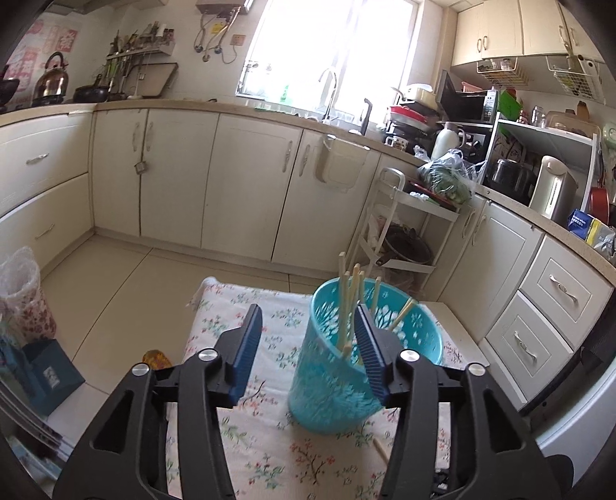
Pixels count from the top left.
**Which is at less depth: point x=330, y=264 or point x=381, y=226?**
Point x=381, y=226

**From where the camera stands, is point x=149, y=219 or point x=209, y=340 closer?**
Point x=209, y=340

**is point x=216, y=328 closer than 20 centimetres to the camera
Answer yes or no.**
No

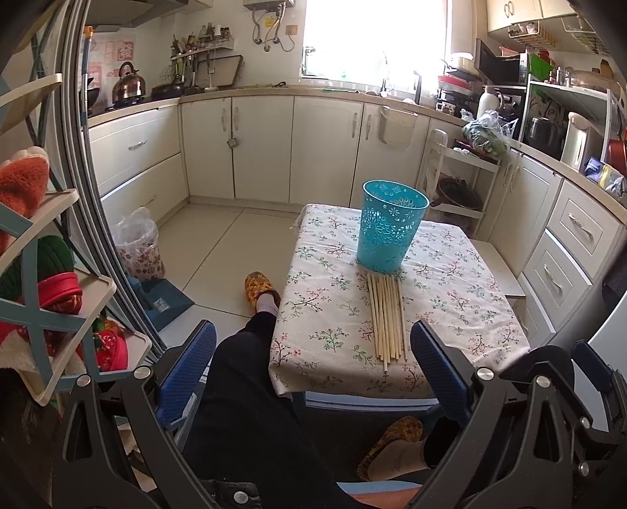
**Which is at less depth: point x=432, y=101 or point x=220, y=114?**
Point x=220, y=114

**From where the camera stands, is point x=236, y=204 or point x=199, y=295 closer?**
Point x=199, y=295

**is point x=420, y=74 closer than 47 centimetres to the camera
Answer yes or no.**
No

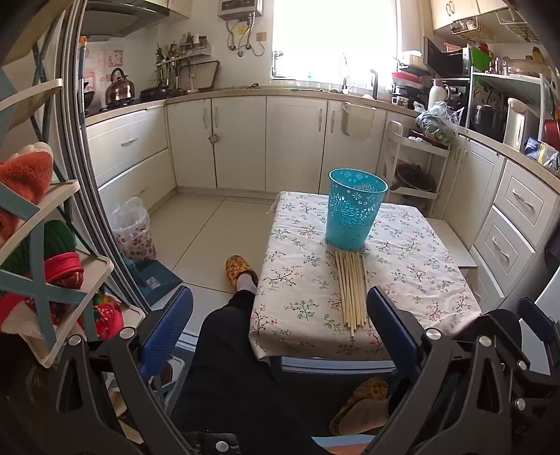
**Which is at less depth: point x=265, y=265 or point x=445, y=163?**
Point x=265, y=265

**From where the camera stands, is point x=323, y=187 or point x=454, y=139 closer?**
Point x=454, y=139

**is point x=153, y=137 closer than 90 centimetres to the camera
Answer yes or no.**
No

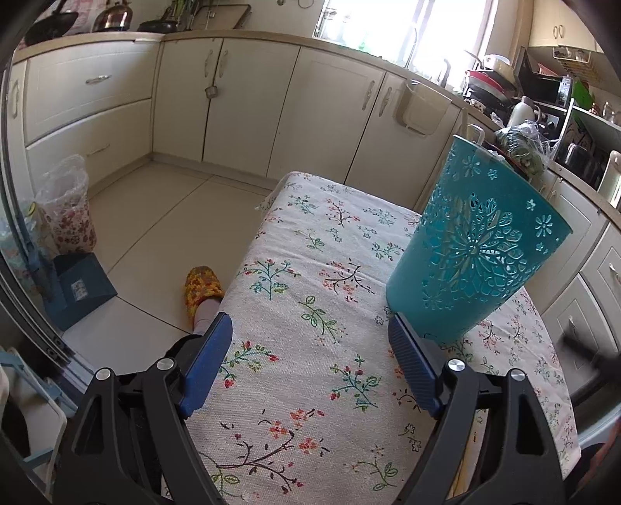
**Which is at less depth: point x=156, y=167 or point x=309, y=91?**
Point x=309, y=91

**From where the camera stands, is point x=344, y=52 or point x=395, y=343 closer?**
Point x=395, y=343

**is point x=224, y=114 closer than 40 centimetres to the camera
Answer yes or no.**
No

